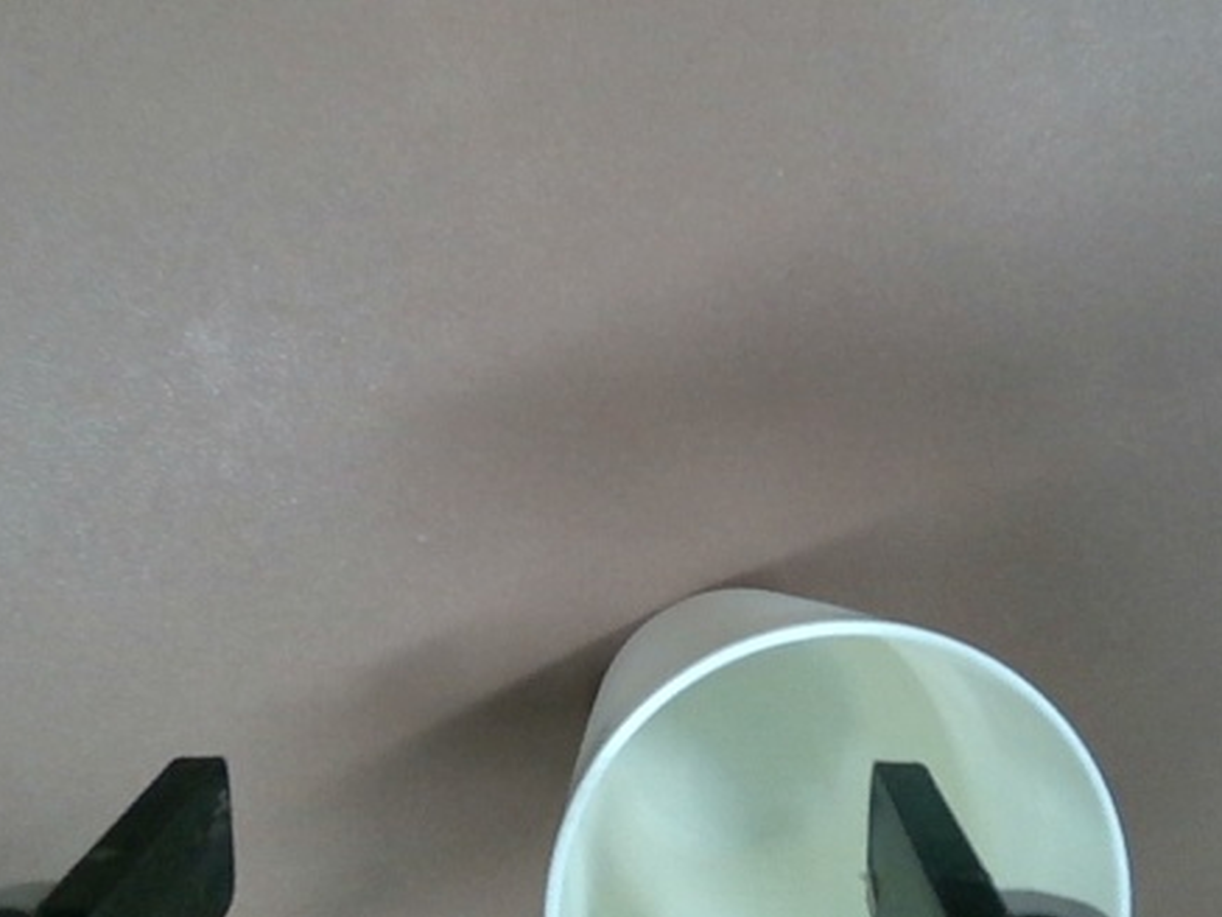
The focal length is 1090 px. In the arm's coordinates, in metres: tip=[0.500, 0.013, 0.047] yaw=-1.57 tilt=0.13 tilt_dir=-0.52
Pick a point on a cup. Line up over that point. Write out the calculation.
Cup: at (750, 907)
Spot straight below the gripper: (550, 821)
Gap right in the picture ≈ 0.038 m
Gap up in the picture ≈ -0.033 m
Picture right, in the arm's axes = (cos(yaw), sin(yaw)) = (cos(-1.57), sin(-1.57)) = (0.001, -1.000)
Picture up, in the arm's axes = (-sin(yaw), cos(yaw)) = (1.000, 0.001)
Move = gap right * picture right + gap up * picture up = 0.038 * (0.001, -1.000) + (-0.033) * (1.000, 0.001) = (-0.033, -0.038) m
Target = tip + move = (0.500, 0.013) + (-0.033, -0.038) = (0.467, -0.025) m
Distance to move = sqrt((-0.033)^2 + (-0.038)^2) = 0.050 m
Lined up already (within 0.02 m)? 0.050 >= 0.02, so no
